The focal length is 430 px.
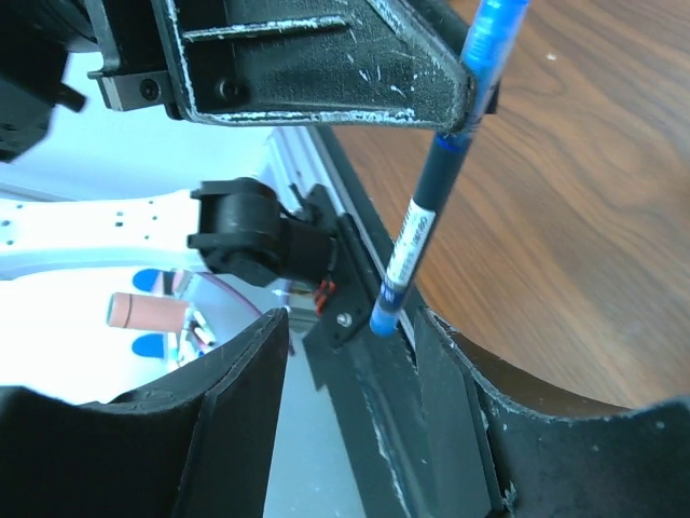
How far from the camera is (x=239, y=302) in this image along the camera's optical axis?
25.18 inches

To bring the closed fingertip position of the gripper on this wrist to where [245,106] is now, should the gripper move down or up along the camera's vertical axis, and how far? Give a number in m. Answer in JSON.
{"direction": "up", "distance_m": 0.064}

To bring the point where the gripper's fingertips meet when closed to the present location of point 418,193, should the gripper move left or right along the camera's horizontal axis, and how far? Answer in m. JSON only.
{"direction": "right", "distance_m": 0.019}

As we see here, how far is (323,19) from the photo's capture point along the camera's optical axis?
103mm

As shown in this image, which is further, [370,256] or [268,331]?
[370,256]

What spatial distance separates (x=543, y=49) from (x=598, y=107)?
0.07 meters

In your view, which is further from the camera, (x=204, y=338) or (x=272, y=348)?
(x=204, y=338)

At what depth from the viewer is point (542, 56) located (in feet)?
1.03

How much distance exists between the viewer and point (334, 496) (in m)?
0.39

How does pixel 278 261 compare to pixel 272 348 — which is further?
pixel 278 261

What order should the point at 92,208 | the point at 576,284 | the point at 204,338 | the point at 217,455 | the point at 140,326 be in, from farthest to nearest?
1. the point at 140,326
2. the point at 204,338
3. the point at 92,208
4. the point at 576,284
5. the point at 217,455

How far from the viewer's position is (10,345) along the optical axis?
6.899ft

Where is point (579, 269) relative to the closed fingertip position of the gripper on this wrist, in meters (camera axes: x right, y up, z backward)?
(0.142, 0.016, -0.113)

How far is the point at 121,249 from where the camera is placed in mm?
357

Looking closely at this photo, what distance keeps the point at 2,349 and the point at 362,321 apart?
2446mm

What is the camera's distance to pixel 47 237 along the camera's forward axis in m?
0.35

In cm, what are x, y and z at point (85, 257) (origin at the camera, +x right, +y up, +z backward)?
(-22.9, 0.7, -36.0)

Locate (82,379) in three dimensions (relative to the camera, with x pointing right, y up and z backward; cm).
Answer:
(-141.6, -59.3, -218.9)

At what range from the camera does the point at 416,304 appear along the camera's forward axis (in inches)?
14.43

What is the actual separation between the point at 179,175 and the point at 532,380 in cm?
67.3

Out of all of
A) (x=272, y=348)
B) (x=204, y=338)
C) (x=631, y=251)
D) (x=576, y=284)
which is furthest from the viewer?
(x=204, y=338)

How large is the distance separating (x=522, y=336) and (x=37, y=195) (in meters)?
0.67

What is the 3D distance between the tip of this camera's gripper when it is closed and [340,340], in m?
0.28

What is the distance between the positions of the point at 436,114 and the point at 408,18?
21 mm

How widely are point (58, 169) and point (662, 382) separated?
0.72 metres

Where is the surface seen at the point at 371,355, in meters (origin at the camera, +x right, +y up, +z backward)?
(0.017, -0.083, -0.392)

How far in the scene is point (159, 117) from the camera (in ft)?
1.94
